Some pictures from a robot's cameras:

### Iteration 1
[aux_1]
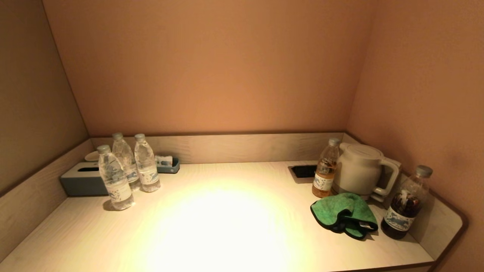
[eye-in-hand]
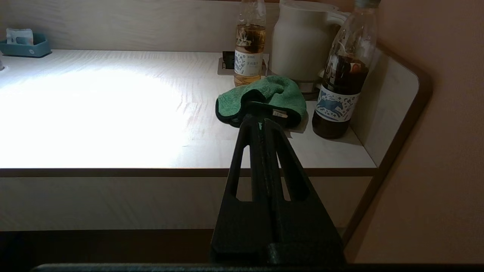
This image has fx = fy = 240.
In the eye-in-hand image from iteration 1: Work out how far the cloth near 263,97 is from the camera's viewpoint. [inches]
That's 17.9 inches.

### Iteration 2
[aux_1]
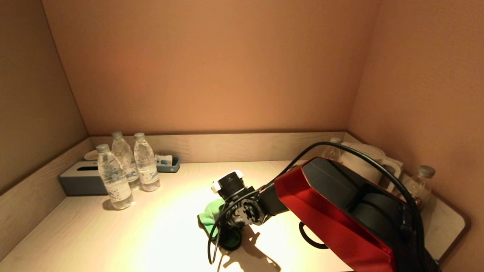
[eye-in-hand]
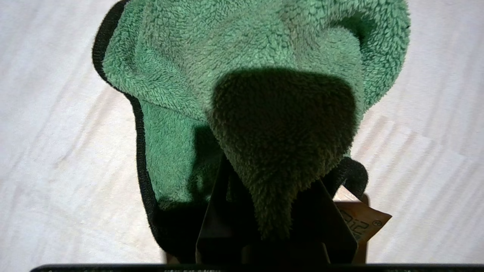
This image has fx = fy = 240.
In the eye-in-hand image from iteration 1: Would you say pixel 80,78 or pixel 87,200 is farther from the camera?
Pixel 80,78 lies farther out.
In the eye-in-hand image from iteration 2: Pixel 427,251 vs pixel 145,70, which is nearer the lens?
Closer: pixel 145,70
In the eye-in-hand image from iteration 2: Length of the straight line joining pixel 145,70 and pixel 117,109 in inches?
The distance is about 1.7 inches.
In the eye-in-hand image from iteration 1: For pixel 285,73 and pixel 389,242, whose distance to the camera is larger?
That's pixel 285,73.
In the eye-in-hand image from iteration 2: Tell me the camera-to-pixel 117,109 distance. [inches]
That's 6.0 inches.
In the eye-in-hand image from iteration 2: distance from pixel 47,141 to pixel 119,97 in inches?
Somewhere around 2.2 inches.
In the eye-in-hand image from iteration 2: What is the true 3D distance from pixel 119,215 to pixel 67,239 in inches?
roughly 1.6 inches
